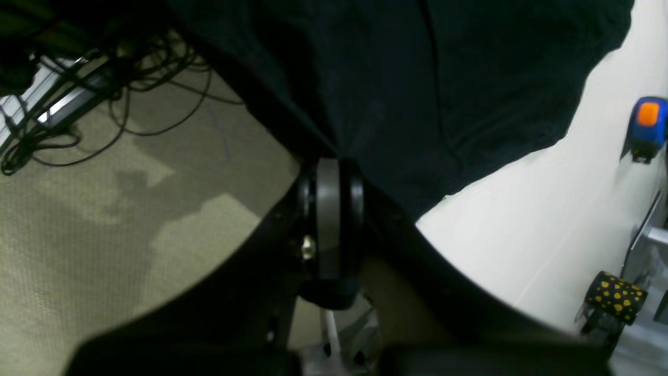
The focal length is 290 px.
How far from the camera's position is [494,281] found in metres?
0.375

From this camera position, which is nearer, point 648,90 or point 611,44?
point 611,44

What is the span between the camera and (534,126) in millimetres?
259

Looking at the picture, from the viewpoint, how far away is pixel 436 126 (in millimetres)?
202

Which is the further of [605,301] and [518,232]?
[605,301]

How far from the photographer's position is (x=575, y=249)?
50.8cm

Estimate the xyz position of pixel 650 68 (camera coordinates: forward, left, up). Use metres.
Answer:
(0.386, -0.437, 0.166)

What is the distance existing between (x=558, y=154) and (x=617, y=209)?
14.56 inches

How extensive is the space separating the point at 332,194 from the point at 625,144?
580 millimetres

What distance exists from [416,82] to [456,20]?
0.050 metres

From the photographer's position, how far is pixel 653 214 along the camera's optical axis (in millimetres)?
718

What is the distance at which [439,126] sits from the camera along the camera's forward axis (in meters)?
0.204

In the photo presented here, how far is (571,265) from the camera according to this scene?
52.9cm

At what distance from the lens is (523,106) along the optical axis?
0.242 meters

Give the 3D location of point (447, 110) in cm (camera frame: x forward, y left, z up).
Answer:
(20.4, -8.1, 5.6)

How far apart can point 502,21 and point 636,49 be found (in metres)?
0.287

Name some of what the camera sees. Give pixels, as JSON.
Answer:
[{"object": "beige carpeted floor", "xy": [104, 220]}]
